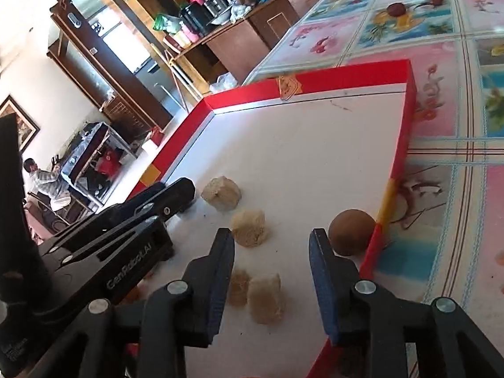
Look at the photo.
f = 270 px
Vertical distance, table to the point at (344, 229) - 2.2 centimetres
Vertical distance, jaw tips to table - 3.6 centimetres
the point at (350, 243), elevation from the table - 1.9 centimetres
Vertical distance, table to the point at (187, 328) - 8.1 centimetres
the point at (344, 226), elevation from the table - 2.3 centimetres
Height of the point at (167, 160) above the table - 2.2 centimetres
